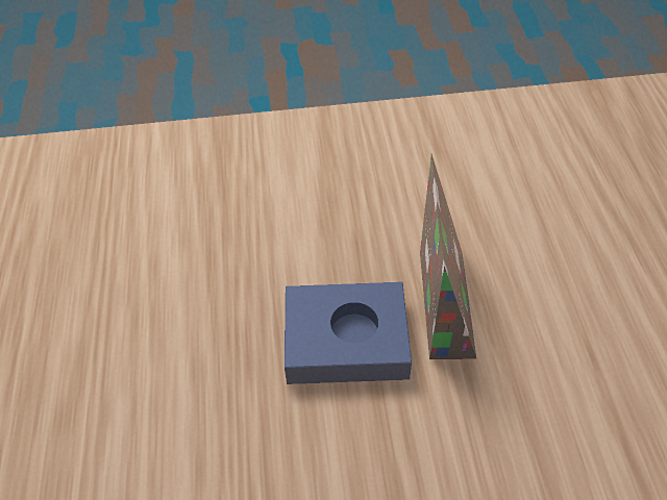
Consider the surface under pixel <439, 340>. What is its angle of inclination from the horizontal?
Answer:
90 deg.
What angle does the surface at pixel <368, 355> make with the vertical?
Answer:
90 deg.
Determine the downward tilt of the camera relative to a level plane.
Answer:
51 deg.
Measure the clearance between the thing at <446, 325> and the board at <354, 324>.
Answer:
0.013 m.
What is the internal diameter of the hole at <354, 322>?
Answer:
0.028 m.
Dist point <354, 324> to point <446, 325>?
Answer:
0.061 m.
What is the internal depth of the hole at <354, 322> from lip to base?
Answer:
0.012 m.
